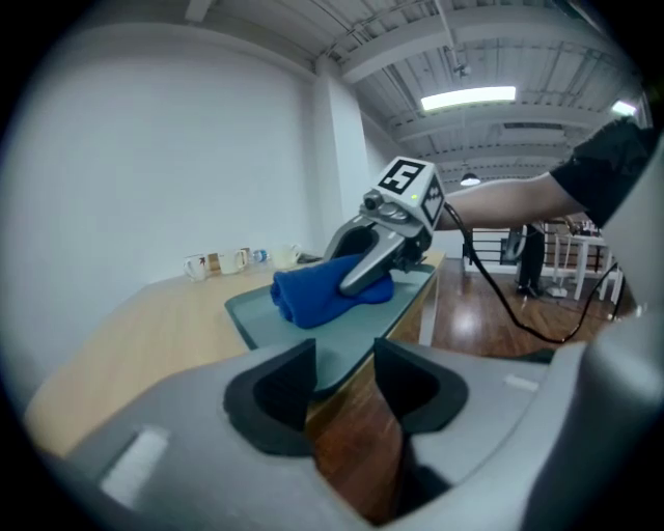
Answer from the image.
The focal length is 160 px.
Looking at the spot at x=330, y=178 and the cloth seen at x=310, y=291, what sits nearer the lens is the cloth seen at x=310, y=291.
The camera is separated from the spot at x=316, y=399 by 9.2 centimeters.
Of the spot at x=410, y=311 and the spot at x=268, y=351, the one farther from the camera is the spot at x=410, y=311.
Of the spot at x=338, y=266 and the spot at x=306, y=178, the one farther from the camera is the spot at x=306, y=178.
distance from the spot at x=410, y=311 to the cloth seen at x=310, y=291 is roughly 13.0 centimeters
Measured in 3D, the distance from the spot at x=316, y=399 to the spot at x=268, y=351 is 5.9 centimeters.
